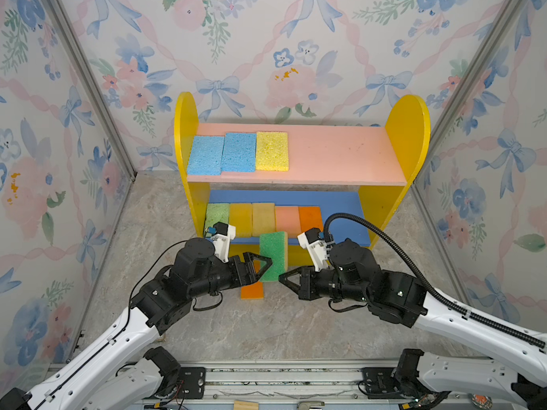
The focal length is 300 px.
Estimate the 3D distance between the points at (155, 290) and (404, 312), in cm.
42.6
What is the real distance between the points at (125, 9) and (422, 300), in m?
0.983
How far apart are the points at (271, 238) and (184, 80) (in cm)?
60.5
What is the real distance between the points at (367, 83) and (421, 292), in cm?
73.0
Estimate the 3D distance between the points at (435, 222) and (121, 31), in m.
1.246
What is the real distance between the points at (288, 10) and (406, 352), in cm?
92.9
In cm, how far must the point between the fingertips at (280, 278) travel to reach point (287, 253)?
6.1
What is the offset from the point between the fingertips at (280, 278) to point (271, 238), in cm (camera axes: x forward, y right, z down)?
3.6, -1.8, -8.8
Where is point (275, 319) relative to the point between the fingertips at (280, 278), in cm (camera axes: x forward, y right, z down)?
17.6, 0.1, 16.4
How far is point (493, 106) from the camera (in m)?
0.866
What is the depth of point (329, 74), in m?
0.954
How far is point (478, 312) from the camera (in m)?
0.463
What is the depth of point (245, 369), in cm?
79.0
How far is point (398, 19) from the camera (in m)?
0.827
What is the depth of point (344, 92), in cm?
100.0
